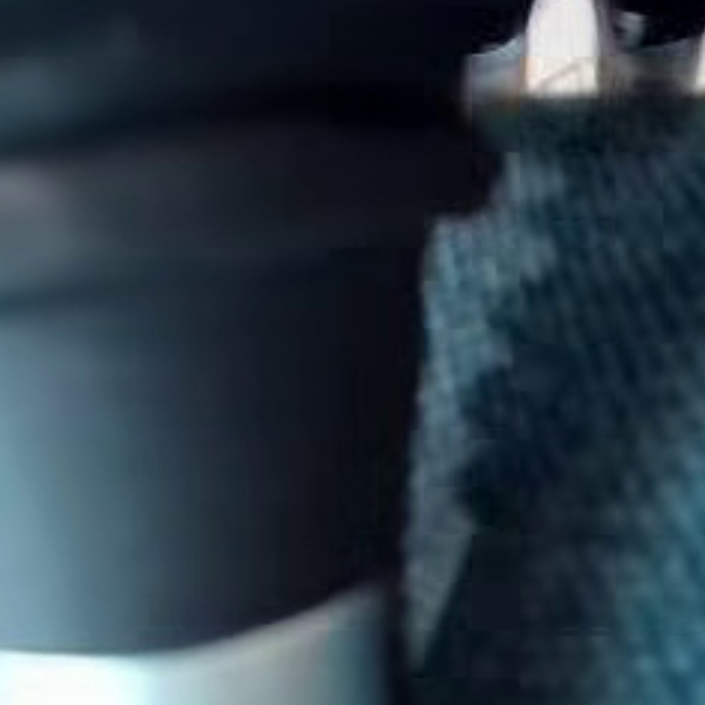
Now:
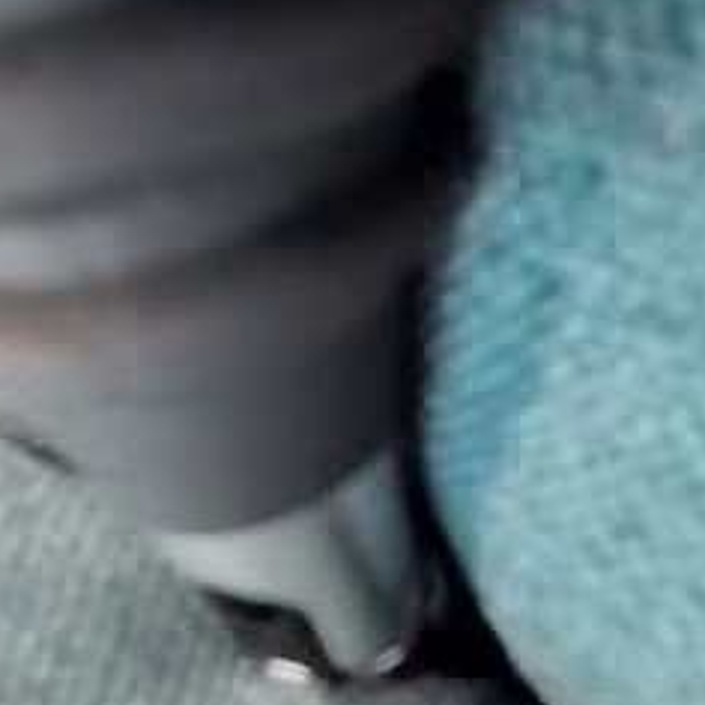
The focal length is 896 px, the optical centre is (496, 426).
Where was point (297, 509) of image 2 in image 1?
moved
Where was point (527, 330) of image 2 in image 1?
moved
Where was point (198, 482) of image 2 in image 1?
moved
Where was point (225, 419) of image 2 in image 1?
moved
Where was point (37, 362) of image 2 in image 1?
moved
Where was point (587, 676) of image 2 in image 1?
out of view
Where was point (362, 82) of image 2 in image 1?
moved
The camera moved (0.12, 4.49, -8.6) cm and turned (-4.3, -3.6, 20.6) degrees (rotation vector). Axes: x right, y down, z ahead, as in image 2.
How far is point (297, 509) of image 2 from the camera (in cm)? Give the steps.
Match in image 1: it moved, so can't triangulate
Estimated depth ≈ 7.4 cm
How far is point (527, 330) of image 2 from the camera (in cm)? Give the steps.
Match in image 1: it moved, so can't triangulate
Estimated depth ≈ 6.4 cm
